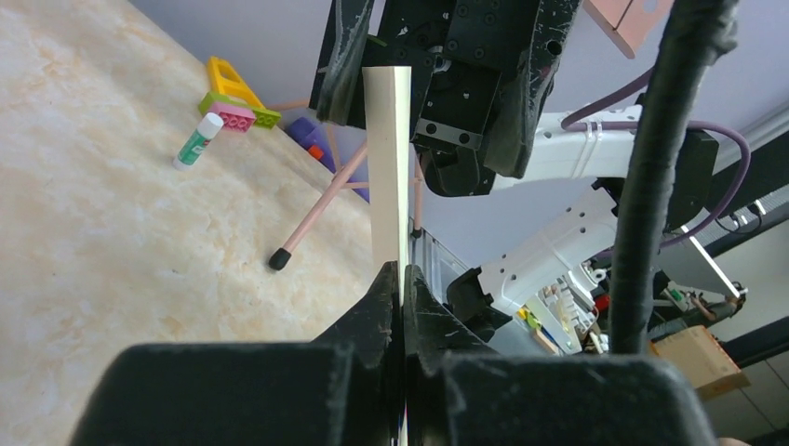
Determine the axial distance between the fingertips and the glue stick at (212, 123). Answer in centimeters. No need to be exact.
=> 29
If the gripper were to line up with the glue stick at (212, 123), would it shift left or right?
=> left
